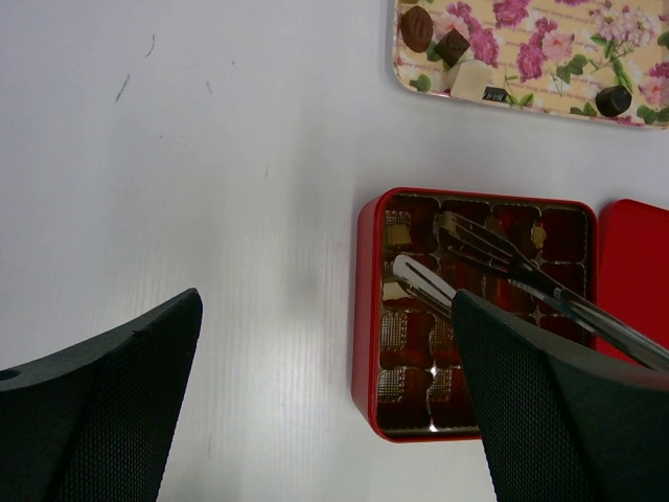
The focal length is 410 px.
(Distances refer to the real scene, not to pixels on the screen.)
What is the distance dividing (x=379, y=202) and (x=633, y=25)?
0.339 metres

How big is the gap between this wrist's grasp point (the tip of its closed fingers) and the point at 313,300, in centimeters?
18.7

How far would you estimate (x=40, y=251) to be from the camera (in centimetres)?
29.6

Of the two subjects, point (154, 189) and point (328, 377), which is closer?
point (154, 189)

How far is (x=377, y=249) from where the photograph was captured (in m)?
0.291

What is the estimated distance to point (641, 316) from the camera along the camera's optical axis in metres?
0.387

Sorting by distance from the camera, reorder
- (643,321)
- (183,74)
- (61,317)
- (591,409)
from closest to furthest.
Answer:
(591,409), (61,317), (183,74), (643,321)

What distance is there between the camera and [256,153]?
1.080 feet

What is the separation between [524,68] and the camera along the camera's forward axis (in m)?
0.374

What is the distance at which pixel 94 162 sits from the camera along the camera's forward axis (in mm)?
305

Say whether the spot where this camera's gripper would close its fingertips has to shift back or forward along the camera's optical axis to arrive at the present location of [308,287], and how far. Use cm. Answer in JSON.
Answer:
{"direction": "forward", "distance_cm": 18.5}

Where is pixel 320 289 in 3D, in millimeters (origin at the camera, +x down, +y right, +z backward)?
(29, -12, -336)

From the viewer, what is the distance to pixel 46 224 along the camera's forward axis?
29.8cm

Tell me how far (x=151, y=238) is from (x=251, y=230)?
0.248 ft

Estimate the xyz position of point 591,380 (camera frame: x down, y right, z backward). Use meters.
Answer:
(0.022, 0.045, -0.071)

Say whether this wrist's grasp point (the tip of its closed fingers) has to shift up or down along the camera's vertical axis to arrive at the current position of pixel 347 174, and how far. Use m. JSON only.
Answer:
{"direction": "up", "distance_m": 0.084}

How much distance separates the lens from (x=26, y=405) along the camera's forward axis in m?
0.065

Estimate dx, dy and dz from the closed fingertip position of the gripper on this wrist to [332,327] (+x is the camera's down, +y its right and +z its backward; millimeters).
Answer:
(43, 1, -187)

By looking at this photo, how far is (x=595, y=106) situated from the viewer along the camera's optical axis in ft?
1.273

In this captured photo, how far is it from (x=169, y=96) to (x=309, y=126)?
11.1cm

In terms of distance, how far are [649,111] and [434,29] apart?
0.767 feet

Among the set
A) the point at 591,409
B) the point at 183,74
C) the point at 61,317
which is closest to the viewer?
the point at 591,409

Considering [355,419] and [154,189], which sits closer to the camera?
[154,189]

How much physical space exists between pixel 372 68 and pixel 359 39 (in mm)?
27

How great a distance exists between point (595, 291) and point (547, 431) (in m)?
0.285

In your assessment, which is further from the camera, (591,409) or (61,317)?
(61,317)

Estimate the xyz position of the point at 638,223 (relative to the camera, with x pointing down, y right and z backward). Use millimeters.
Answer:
(-29, 290, -389)
